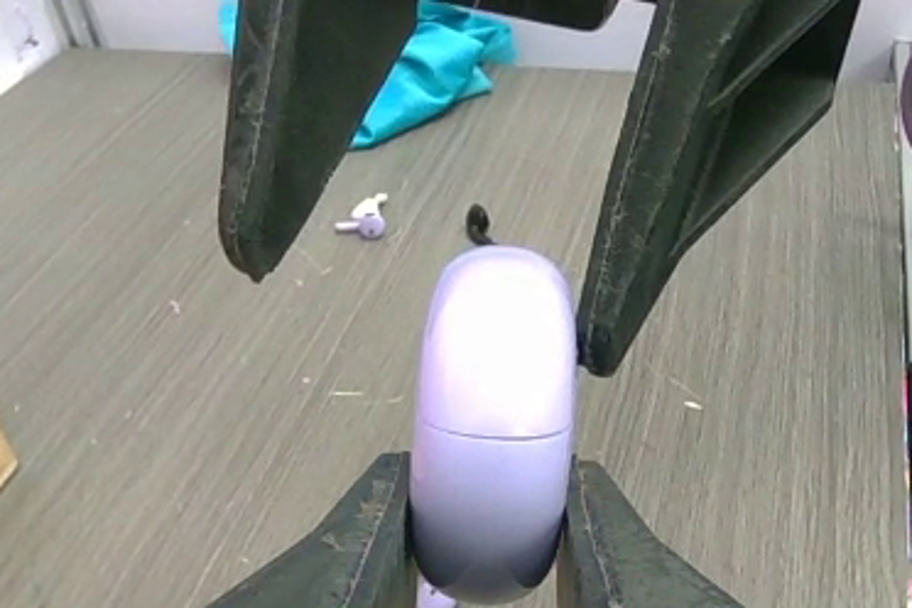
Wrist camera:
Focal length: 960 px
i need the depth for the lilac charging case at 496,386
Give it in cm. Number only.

11.3

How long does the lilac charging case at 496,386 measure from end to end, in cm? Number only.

4.5

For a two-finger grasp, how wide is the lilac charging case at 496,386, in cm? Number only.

1.9

